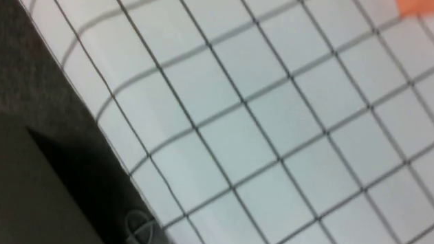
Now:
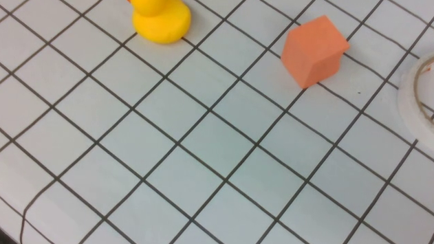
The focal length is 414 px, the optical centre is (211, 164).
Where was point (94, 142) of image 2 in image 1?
out of view
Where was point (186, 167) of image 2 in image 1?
[256, 46]
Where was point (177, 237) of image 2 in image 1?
[224, 112]
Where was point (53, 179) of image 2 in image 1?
[119, 5]
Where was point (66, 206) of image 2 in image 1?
[123, 38]
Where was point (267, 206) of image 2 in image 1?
[322, 116]
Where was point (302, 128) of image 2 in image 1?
[386, 52]
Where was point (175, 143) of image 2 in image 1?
[253, 17]
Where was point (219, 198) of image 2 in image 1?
[278, 91]
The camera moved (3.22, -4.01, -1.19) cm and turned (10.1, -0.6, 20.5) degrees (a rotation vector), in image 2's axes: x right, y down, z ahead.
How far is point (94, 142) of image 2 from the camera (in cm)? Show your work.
Match in image 1: out of view, so can't triangulate
Estimated depth: about 32.3 cm
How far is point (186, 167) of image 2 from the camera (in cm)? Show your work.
Match in image 1: (256, 46)
Lens distortion: small
With the camera's turn undone = (256, 46) rotated by (-10.1, 0.6, -20.5) degrees = (229, 112)
Shift in y = 112 - 167 = -55 px
Pixels from centre = 112 - 164 = -52 px
Depth = (focal length * move down - pixels from centre * move ahead) / shift = (414 * (-4.01) - (-52) * (-1.19)) / (-55) = (-1660.14 - 61.88) / (-55) = -1722.02 / (-55) = 31.3 cm
